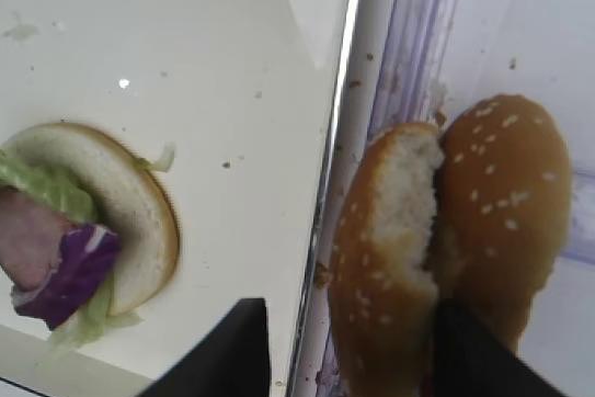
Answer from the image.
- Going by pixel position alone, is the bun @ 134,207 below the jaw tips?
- No.
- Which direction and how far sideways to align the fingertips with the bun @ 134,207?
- For the bun @ 134,207: 9.1cm to the left.
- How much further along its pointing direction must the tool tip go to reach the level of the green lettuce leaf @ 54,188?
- 9.9cm in the pointing direction.
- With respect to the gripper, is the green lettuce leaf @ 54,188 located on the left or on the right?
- From what I can see, left.
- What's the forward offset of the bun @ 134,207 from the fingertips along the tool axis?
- 11.0cm in the pointing direction.
